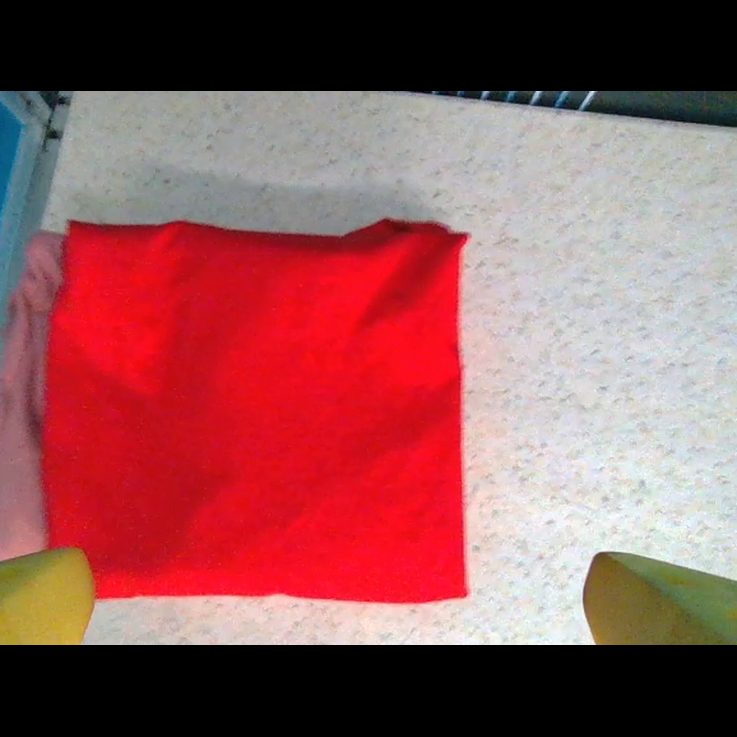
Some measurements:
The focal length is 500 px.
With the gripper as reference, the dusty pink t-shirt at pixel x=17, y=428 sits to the left.
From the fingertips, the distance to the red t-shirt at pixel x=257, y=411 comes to 180mm.
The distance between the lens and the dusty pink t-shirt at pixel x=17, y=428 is 281mm.
